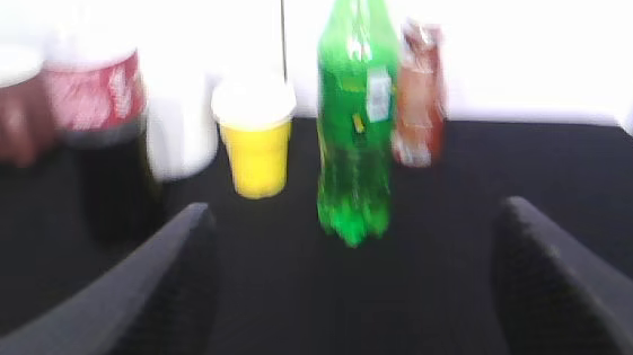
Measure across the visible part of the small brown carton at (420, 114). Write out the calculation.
Real size ≈ 12.7 cm
Endpoints: (416, 167), (427, 24)
Size in pixels = √((427 - 416)² + (167 - 24)²) = 143 px
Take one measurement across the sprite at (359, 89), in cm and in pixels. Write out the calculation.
Real size ≈ 5.3 cm
Endpoints: (319, 89), (396, 90)
Size in pixels = √((396 - 319)² + (90 - 89)²) = 77 px
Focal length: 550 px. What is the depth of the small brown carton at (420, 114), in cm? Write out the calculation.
Depth = focal length · real size / size in pixels = 550 · 12.7 / 143 = 48.8 cm
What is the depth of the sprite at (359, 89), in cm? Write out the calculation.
Depth = focal length · real size / size in pixels = 550 · 5.3 / 77 = 37.9 cm
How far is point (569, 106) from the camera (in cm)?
63.8
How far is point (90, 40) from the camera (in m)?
0.348
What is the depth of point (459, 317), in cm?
35.1
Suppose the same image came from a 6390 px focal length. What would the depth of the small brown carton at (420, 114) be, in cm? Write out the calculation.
Depth = focal length · real size / size in pixels = 6390 · 12.7 / 143 = 567.5 cm
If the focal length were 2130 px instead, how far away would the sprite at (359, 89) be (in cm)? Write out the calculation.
Depth = focal length · real size / size in pixels = 2130 · 5.3 / 77 = 146.6 cm
